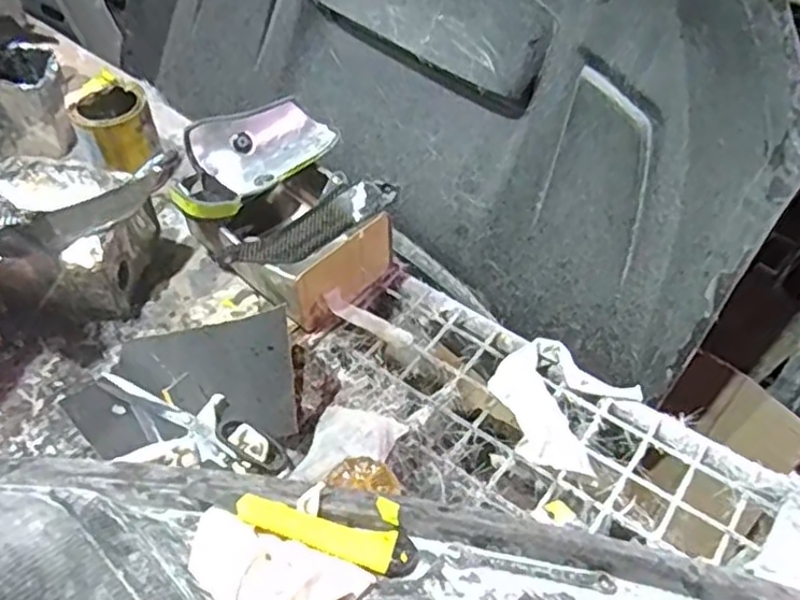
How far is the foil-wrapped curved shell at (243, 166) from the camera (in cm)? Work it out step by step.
Edges: (170, 200), (305, 112)
True size ≈ 20.9 cm
Size in the image = √((305 − 170)² + (200 − 112)²) = 161 px
Focal length ≈ 700 px
Distance = focal length × true size / size in the image = 700 × 20.9 / 161 = 90.9 cm
